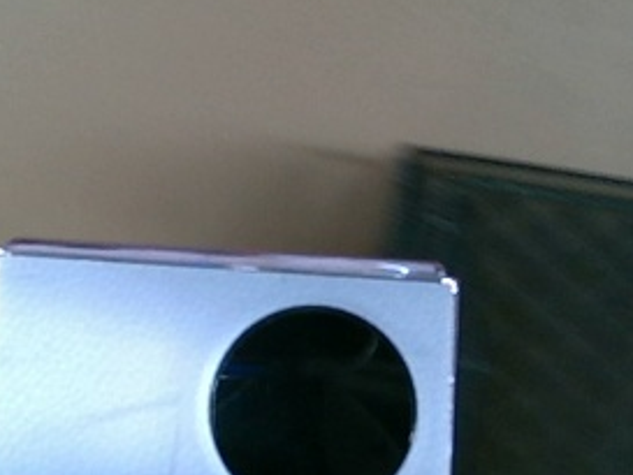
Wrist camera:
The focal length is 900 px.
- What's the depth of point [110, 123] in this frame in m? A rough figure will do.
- 0.37 m
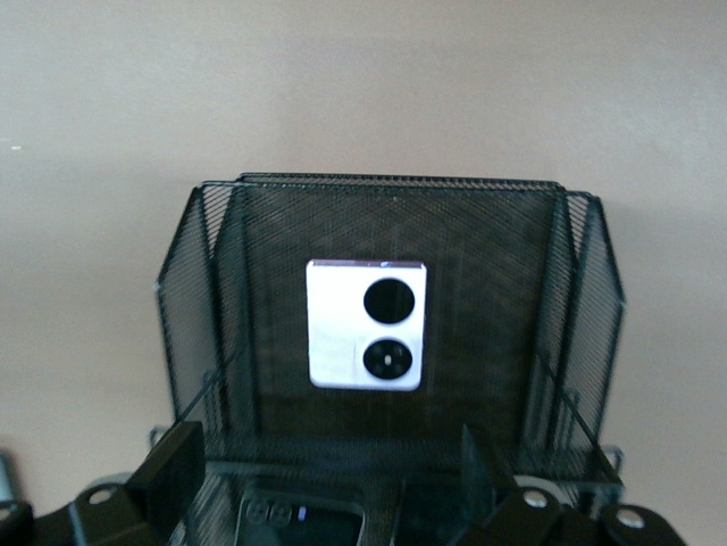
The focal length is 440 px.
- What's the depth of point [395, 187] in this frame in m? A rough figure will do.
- 0.32 m
